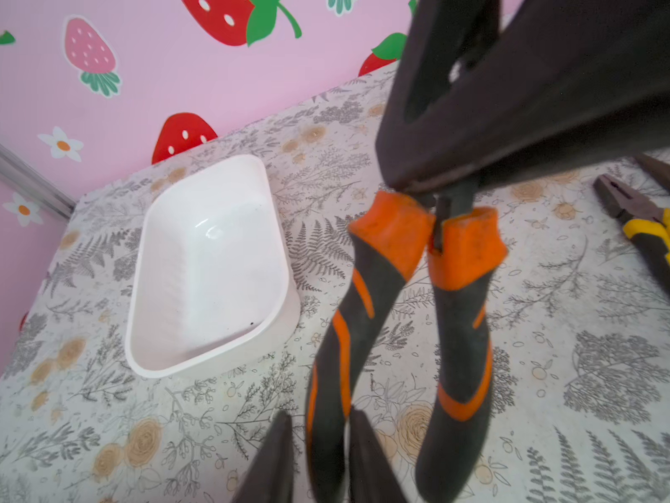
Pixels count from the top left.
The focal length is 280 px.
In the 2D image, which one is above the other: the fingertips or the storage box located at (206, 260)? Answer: The storage box located at (206, 260) appears above the fingertips in the 2D image.
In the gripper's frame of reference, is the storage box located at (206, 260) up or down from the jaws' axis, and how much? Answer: The gripper should go 7.3 centimeters down.
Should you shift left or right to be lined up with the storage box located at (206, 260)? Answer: Left for the storage box located at (206, 260).
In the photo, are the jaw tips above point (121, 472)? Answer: Yes.
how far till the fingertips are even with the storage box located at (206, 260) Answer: Estimated 25.5 centimeters.
